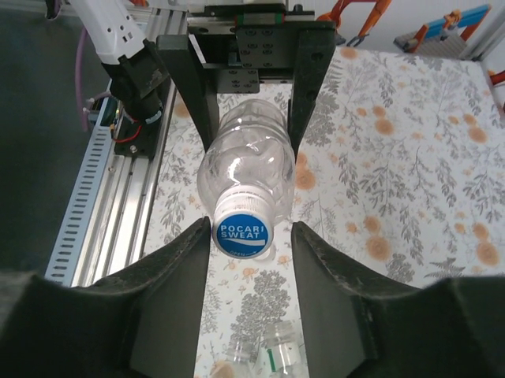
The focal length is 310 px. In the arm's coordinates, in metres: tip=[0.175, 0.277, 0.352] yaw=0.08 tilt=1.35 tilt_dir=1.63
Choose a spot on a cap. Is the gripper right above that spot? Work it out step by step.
Cap: at (242, 233)
Going straight down, the gripper lands at: (250, 227)
Offset right in the picture ≈ -0.003 m
Offset up in the picture ≈ -0.006 m
Picture right, in the arm's axes = (cos(yaw), sin(yaw)) = (cos(0.08), sin(0.08)) = (0.997, 0.080)
Picture up, in the arm's axes = (-sin(yaw), cos(yaw)) = (-0.080, 0.997)
Move = offset right × picture right + offset up × picture up = -0.003 × (0.997, 0.080) + (-0.006) × (-0.080, 0.997) = (-0.003, -0.006) m
Target = tip + move = (0.175, 0.277) + (-0.003, -0.006) = (0.172, 0.271) m
Length of the move = √((-0.003)² + (-0.006)²) = 0.007 m
Lined up (within 0.02 m)? 0.007 < 0.02, so yes
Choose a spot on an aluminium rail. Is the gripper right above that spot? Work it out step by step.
Aluminium rail: at (111, 205)
Going straight down, the gripper lands at: (250, 227)
Offset right in the picture ≈ -0.197 m
Offset up in the picture ≈ 0.155 m
Picture right, in the arm's axes = (cos(yaw), sin(yaw)) = (cos(0.08), sin(0.08)) = (0.997, 0.080)
Picture up, in the arm's axes = (-sin(yaw), cos(yaw)) = (-0.080, 0.997)
Move = offset right × picture right + offset up × picture up = -0.197 × (0.997, 0.080) + 0.155 × (-0.080, 0.997) = (-0.209, 0.139) m
Target = tip + move = (0.175, 0.277) + (-0.209, 0.139) = (-0.034, 0.416) m
Length of the move = √((-0.209)² + 0.139²) = 0.251 m
Lined up (within 0.02 m)? 0.251 ≥ 0.02, so no
